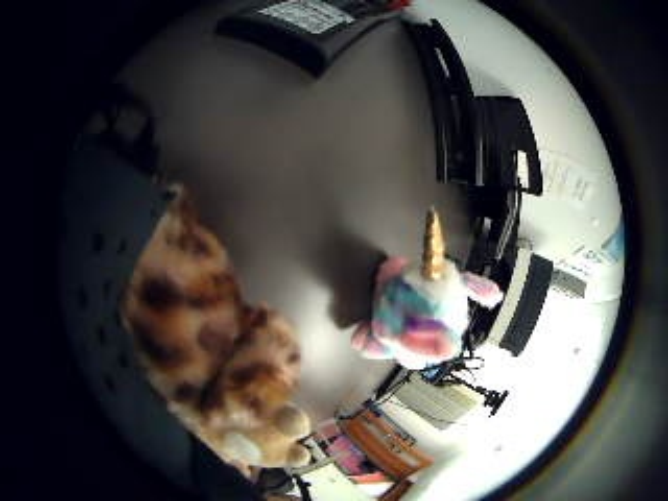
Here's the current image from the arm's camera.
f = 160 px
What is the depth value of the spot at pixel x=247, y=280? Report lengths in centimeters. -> About 7.9 cm.
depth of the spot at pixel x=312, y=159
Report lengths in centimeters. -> Roughly 8.3 cm.
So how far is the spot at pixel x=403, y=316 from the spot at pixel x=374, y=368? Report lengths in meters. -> My estimate is 0.226 m.
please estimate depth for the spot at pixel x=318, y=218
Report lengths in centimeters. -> Depth: 9.5 cm.
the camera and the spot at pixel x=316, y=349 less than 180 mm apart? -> yes
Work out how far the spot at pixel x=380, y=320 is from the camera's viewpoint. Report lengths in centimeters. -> About 9.5 cm.
